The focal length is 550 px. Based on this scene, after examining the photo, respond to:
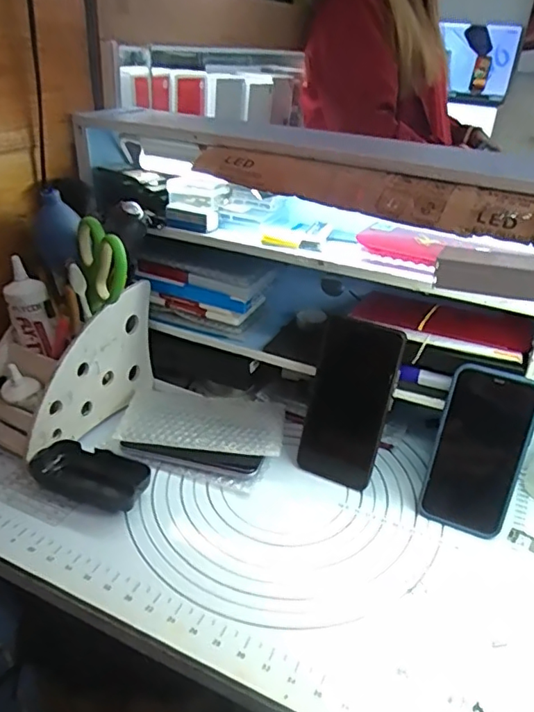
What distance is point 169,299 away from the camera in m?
0.625

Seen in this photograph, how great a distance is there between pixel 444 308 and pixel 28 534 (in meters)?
0.440

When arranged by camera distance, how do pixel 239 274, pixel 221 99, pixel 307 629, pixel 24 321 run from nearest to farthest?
pixel 307 629 < pixel 24 321 < pixel 239 274 < pixel 221 99

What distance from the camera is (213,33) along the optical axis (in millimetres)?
801

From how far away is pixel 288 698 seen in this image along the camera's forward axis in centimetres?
37.3

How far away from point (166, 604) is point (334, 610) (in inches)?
5.16

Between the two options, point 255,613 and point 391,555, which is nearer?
point 255,613

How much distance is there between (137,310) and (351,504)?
29.8 cm

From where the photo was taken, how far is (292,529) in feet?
1.643

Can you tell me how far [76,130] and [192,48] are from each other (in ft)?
1.050

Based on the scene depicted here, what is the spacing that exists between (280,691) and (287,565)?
0.107m

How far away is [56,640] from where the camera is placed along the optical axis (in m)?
0.642

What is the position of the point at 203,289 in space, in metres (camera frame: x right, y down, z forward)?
(-0.070, -0.074, 0.616)

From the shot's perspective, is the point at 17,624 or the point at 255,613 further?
the point at 17,624

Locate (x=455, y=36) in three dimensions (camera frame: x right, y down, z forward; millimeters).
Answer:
(821, -1393, 2417)

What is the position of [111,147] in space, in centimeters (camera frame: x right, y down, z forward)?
(-15.9, -21.3, 57.1)

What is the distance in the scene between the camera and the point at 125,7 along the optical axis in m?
0.581

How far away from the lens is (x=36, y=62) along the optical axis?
489 millimetres

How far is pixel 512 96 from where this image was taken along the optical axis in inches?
98.86

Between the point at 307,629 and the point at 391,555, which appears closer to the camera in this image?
the point at 307,629

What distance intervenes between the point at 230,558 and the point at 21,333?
0.292 meters

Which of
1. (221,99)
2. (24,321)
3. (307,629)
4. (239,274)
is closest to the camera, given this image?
(307,629)

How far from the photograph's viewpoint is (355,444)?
0.542 metres
